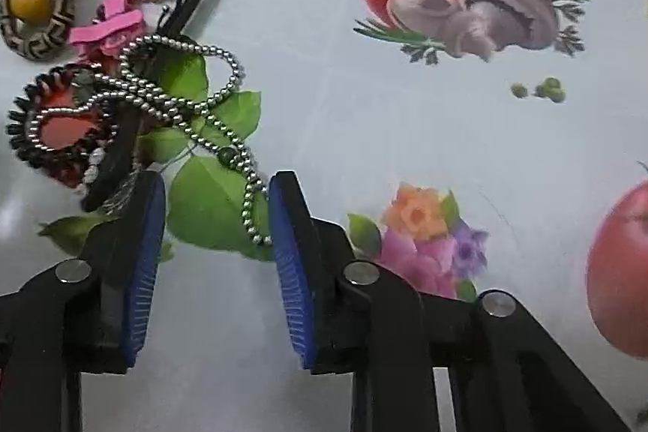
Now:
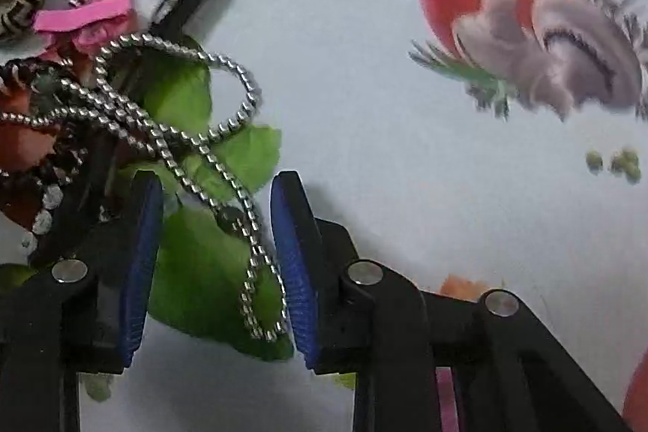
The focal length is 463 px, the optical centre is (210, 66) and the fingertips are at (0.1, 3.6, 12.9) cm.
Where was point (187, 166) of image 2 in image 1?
[194, 126]
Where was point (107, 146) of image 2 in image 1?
[134, 117]
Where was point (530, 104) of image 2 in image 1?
[457, 54]
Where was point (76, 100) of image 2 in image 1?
[108, 87]
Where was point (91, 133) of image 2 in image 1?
[121, 109]
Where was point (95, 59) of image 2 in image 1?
[119, 57]
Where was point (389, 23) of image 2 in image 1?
[337, 9]
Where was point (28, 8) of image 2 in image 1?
[63, 27]
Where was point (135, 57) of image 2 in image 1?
[148, 51]
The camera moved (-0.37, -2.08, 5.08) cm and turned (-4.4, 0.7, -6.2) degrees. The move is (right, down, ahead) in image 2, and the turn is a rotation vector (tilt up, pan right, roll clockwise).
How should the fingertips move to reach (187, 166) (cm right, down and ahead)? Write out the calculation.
Match in image 1: (194, 126)
Lens distortion: small
Without the rotation = (194, 126) rotated by (4.4, -0.7, 6.2) degrees = (184, 88)
Disparity in y = 88 - 166 = -78 px
Pixels from centre = 88 - 66 = 22 px
Depth = (focal length × move down - pixels from centre × move ahead) / disparity = (463 × (-2.08) - 22 × 5.08) / (-78) = (-963.04 - 111.76) / (-78) = -1074.8 / (-78) = 13.8 cm
Right of the camera = (x - centre x) × depth / focal length = (187 - 210) × 13.8 / 463 = -0.7 cm
Down from the camera = (y - centre y) × depth / focal length = (166 - 66) × 13.8 / 463 = 3.0 cm
Offset = (right, down, depth) - fingertips = (-0.7, 3.0, 13.8) - (0.1, 3.6, 12.9) = (-0.8, -0.6, 0.9) cm
Between the fingers? maybe
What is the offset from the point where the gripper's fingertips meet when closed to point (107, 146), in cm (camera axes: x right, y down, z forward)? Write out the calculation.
Match in image 1: (134, 117)
Lens distortion: small
Without the rotation = (134, 117) rotated by (4.4, -0.7, 6.2) degrees = (125, 73)
Disparity in y = 73 - 146 = -73 px
Pixels from centre = 73 - 66 = 7 px
Depth = (focal length × move down - pixels from centre × move ahead) / disparity = (463 × (-2.08) - 7 × 5.08) / (-73) = (-963.04 - 35.56) / (-73) = -998.6 / (-73) = 13.7 cm
Right of the camera = (x - centre x) × depth / focal length = (107 - 210) × 13.7 / 463 = -3.0 cm
Down from the camera = (y - centre y) × depth / focal length = (146 - 66) × 13.7 / 463 = 2.4 cm
Offset = (right, down, depth) - fingertips = (-3.0, 2.4, 13.7) - (0.1, 3.6, 12.9) = (-3.1, -1.2, 0.8) cm
Between the fingers? maybe
